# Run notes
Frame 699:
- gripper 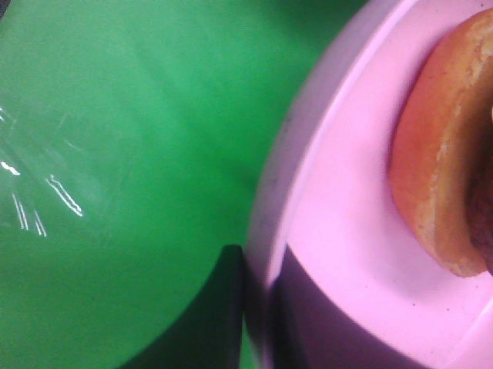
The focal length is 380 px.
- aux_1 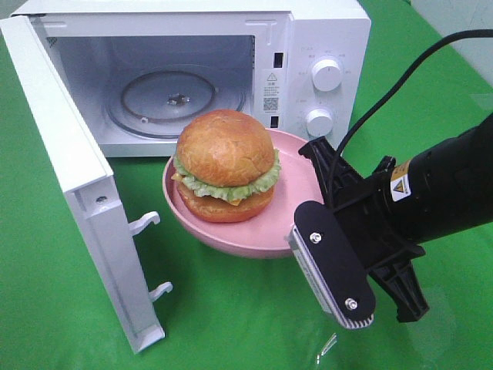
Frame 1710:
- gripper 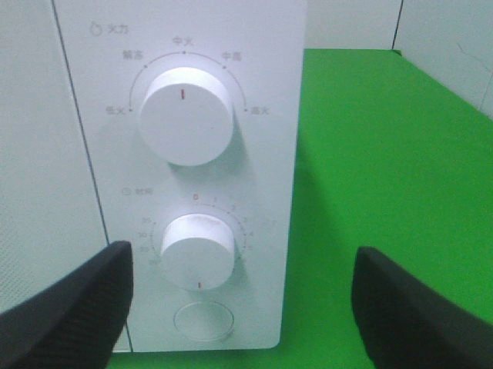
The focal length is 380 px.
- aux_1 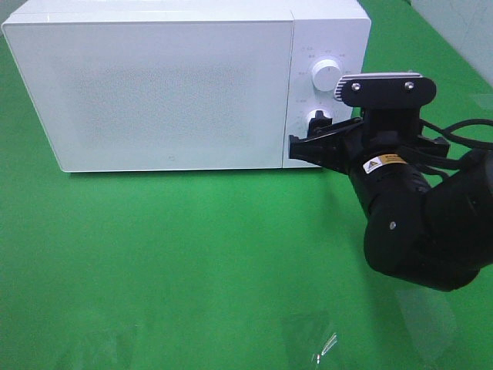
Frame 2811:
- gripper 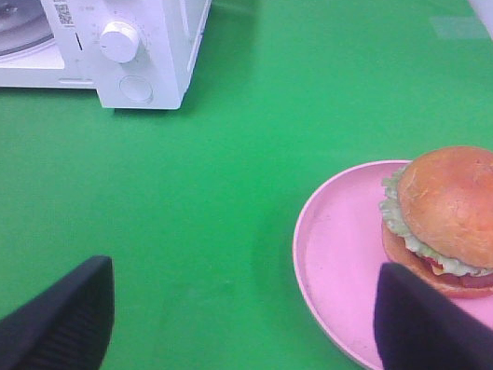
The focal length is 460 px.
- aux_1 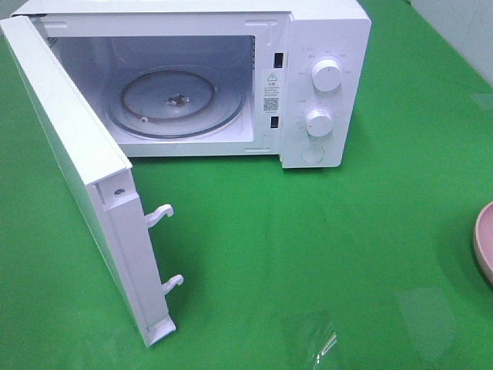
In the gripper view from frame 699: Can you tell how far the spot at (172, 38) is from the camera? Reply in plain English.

It's 0.200m away.

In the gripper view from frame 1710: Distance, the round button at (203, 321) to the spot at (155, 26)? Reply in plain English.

I get 0.173m.

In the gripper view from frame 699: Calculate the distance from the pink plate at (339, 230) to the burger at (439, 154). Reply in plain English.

Close to 0.043m.

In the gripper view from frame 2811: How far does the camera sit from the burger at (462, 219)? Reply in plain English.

Close to 0.333m.

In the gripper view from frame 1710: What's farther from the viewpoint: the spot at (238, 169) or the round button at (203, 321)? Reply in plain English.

The farther one is the round button at (203, 321).

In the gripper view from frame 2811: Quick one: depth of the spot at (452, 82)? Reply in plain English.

Approximately 0.563m.

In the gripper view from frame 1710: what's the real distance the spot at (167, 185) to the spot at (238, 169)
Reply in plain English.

Best guess: 0.035m.

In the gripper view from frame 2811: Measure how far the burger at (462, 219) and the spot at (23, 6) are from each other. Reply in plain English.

The distance is about 0.586m.

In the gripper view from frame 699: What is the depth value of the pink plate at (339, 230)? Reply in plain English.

0.140m from the camera.

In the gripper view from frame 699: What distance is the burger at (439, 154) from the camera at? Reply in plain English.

0.133m or so.

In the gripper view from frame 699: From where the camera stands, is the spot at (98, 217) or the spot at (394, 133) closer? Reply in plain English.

Looks like the spot at (394, 133).

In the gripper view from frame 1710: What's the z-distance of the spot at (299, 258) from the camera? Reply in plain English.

Depth: 0.337m.

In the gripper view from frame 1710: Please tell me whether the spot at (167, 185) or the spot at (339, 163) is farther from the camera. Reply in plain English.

The spot at (339, 163) is further away.

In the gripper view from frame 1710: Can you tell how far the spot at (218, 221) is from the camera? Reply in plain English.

It's 0.195m away.

